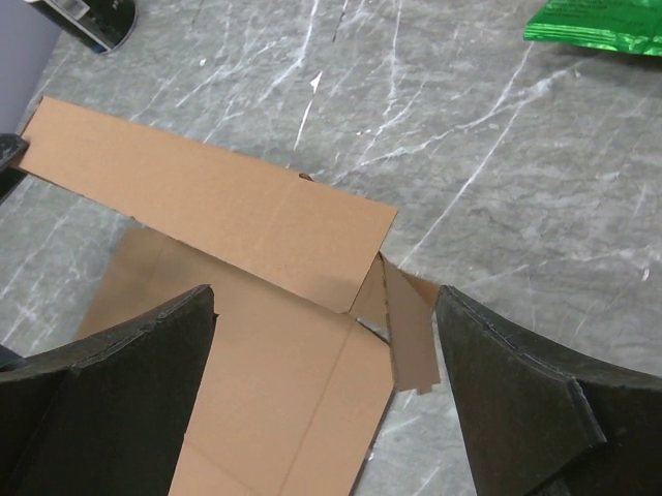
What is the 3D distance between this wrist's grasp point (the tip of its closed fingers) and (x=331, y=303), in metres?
0.049

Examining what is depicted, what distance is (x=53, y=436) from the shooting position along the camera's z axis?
66 millimetres

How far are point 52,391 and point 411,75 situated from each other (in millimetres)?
424

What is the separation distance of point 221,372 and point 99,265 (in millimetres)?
229

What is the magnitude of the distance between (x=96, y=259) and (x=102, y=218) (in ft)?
0.180

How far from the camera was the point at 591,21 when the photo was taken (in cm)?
31.2

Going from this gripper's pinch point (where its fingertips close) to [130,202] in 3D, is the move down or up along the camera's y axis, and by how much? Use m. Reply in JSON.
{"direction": "up", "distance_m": 0.046}

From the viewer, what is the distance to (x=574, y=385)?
6.3 cm

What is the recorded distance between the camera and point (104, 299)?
48.4 centimetres

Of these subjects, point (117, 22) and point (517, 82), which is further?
point (117, 22)

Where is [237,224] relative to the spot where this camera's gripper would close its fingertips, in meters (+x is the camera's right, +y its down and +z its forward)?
(-0.050, -0.030, 0.074)

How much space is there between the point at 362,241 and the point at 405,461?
0.739ft

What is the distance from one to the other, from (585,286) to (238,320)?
317mm

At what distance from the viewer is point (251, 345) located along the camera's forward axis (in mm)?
404

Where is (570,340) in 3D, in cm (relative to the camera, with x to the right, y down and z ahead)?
(18.0, 7.4, 31.4)

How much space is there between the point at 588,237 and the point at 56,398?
1.189ft

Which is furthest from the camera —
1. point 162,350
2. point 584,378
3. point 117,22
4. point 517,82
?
point 117,22

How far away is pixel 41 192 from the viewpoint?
578 mm

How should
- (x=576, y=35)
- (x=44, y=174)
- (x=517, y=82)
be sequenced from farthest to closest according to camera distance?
(x=517, y=82) → (x=576, y=35) → (x=44, y=174)

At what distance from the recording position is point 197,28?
21.70 inches

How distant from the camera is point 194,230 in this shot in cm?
23.0

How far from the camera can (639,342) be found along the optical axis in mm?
299

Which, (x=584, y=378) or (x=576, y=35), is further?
(x=576, y=35)

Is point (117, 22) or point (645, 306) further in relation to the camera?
point (117, 22)

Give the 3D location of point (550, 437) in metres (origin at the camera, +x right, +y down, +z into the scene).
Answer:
(0.036, 0.033, 0.069)

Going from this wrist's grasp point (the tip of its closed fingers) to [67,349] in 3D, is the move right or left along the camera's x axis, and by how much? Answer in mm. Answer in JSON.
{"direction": "left", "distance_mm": 54}

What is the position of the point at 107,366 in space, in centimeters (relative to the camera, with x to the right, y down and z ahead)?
(-4.7, 2.4, 8.1)
